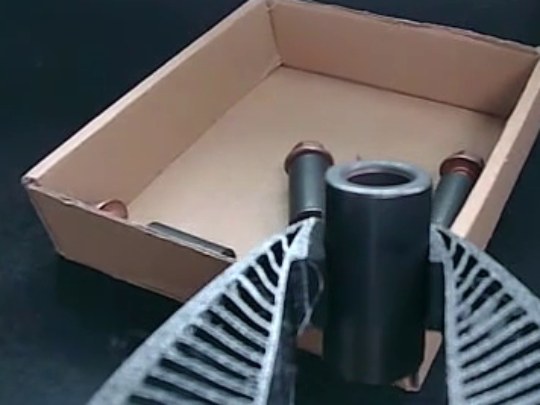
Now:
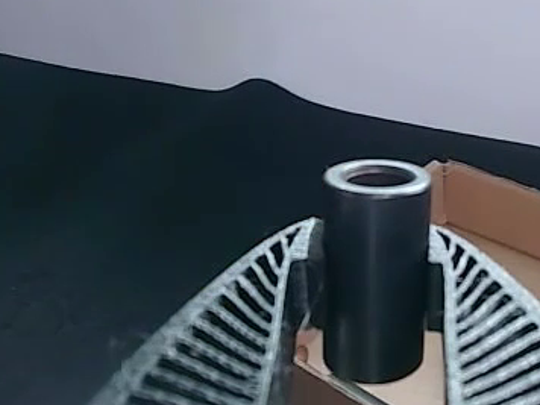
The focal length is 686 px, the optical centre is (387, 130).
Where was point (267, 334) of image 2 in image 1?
on the gripper
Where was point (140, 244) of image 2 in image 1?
out of view
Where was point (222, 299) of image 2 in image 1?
on the gripper
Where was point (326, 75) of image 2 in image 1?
out of view
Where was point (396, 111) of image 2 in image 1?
out of view
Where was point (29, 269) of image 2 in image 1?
out of view
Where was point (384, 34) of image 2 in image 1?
out of view
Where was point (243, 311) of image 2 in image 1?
on the gripper
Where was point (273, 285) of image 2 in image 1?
on the gripper
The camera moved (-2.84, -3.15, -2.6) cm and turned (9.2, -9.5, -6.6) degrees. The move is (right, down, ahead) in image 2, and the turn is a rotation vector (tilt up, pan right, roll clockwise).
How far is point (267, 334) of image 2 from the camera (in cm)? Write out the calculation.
Same point in image 1: it moves with the camera, so can't triangulate
Estimated depth ≈ 10.1 cm
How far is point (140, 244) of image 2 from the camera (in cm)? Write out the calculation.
Same point in image 1: out of view, so can't triangulate
Estimated depth ≈ 38.8 cm
